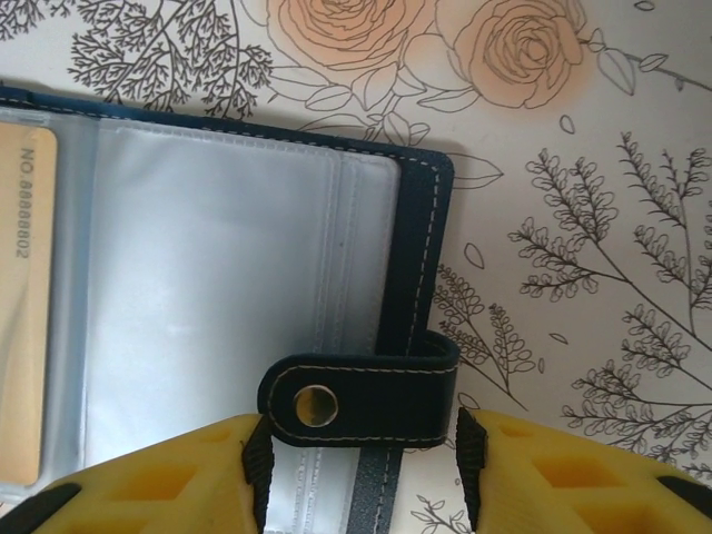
**Question:** If this photo were printed on thin paper and held up to a light, would the thin credit card at (28, 147) look to the left or right of the wallet when seen from the front?
**Answer:** left

**Question:** From the middle of the image, which direction, left or right, should a sideways sweep go so that it meets the wallet on its way to the border?
**Answer:** left

**Question:** If the thin credit card at (28, 147) had to be moved to sit on the centre marker, should it go left or right?
**Answer:** right

**Question:** With a dark bar growing down from the image's top, would the thin credit card at (28, 147) stay uncovered longer than the wallet?
**Answer:** no

